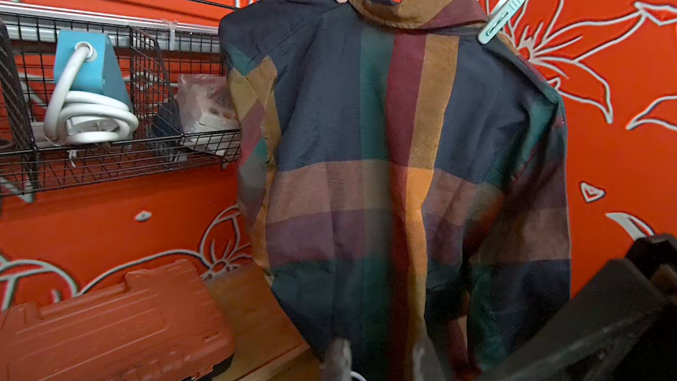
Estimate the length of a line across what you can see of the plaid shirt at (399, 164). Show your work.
Physical size: about 36.0 cm
Endpoints: (254, 260), (537, 74)
Apparent size = sqrt((537 - 254)^2 + (260 - 74)^2) = 339 px
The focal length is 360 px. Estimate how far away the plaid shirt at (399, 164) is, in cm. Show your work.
Depth = focal length * physical size / apparent size = 360 * 36.0 / 339 = 38.2 cm
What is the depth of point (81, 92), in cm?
27.4
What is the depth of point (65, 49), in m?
0.28
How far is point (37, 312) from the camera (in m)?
0.45
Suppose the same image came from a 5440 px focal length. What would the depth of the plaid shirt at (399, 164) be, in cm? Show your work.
Depth = focal length * physical size / apparent size = 5440 * 36.0 / 339 = 577.7 cm
